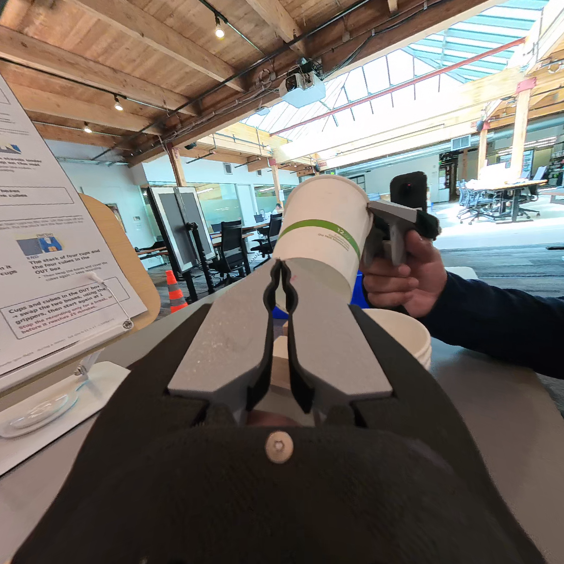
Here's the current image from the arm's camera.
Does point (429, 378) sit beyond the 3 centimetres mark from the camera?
yes

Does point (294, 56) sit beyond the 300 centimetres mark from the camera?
yes

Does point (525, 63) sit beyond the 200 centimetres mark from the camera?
yes

